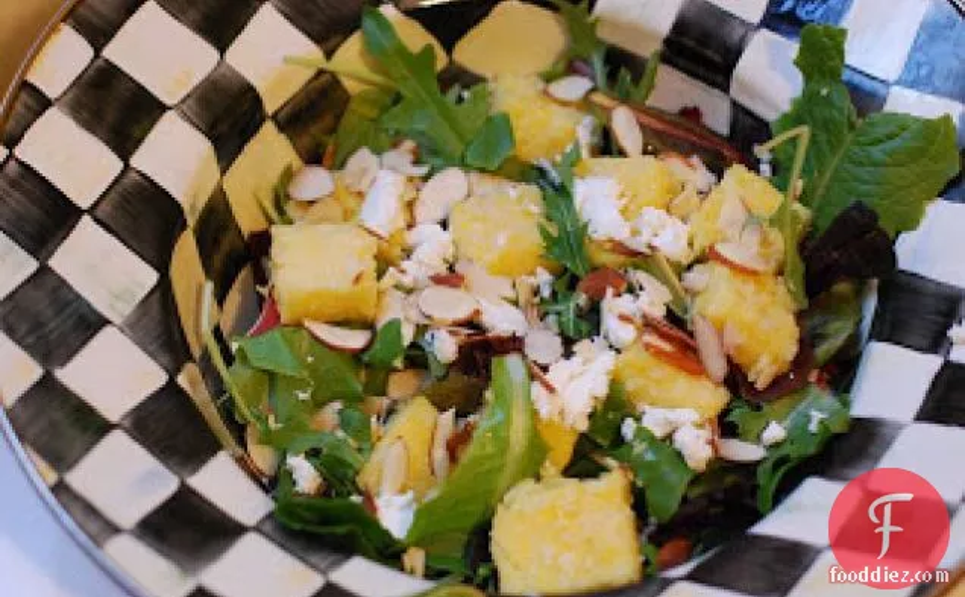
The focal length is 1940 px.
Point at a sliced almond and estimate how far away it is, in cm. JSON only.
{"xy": [442, 442], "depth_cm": 35.3}
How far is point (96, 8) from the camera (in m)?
0.379
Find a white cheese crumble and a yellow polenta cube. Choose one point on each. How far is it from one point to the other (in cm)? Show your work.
White cheese crumble: pixel (575, 386), depth ≈ 35.4 cm
Yellow polenta cube: pixel (566, 536), depth ≈ 32.8 cm
Gap across the image ≈ 2.4 cm
Depth gap = 35.4 - 32.8 = 2.6 cm
Distance = √(gap across the image² + depth gap²) = √(2.4² + 2.6²) = 3.5 cm
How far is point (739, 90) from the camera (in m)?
0.410
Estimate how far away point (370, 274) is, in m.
0.368
